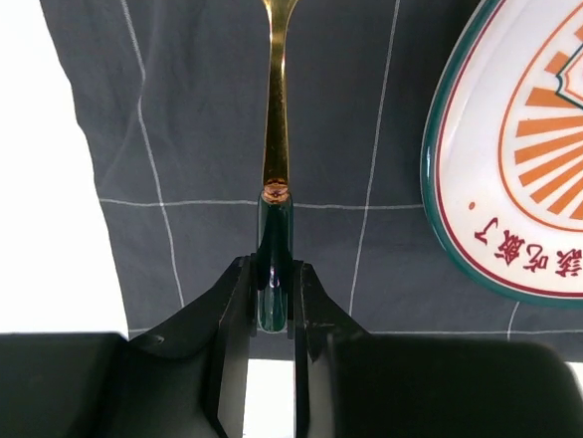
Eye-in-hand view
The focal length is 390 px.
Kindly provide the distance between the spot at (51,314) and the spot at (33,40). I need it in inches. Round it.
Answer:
7 in.
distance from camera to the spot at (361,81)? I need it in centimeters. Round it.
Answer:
15 cm.
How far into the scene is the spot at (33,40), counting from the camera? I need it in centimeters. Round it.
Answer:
15 cm.
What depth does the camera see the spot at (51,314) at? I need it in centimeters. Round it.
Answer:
24 cm.
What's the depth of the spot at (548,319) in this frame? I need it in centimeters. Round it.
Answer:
23 cm.
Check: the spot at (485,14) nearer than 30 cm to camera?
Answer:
Yep.
